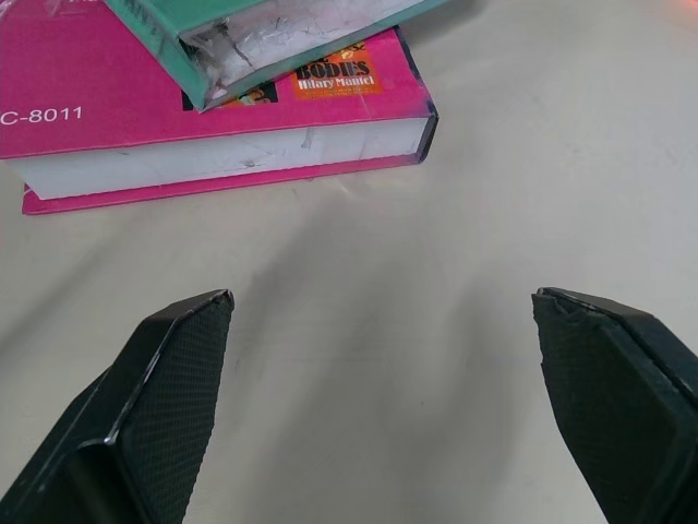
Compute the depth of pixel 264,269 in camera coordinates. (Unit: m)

It's about 0.149 meters away.

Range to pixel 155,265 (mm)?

About 146 millimeters.

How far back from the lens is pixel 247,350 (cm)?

13.5 centimeters from the camera.

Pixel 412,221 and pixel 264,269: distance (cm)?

~5.7 centimeters

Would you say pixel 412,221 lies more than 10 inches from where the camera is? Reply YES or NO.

NO

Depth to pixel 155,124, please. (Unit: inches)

Close to 5.7 inches.

